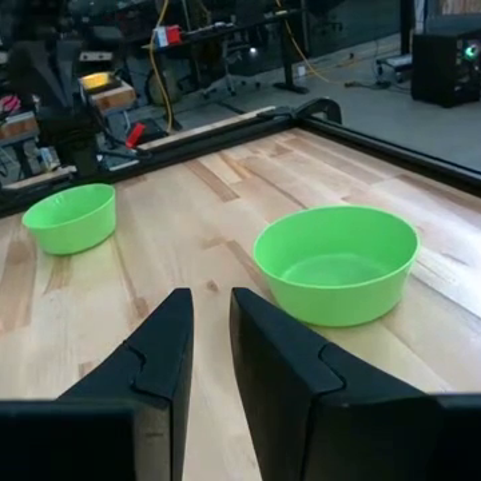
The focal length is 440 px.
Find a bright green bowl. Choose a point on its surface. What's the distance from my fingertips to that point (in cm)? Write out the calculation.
Where the fingertips would meet: pixel (220, 311), depth: about 10.9 cm
Bright green bowl: pixel (67, 231), depth: about 49.5 cm
Forward = object depth - fingertip depth = 49.5 - 10.9 = 38.6 cm
Right of the fingertips: about -13.6 cm
Down from the fingertips: about -2.4 cm
Total distance = sqrt(forward^2 + right^2 + down^2) = sqrt(38.6^2 + (-13.6)^2 + (-2.4)^2) = 41.0 cm
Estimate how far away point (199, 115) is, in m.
4.197
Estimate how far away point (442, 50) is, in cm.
292.1
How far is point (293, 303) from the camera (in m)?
0.319
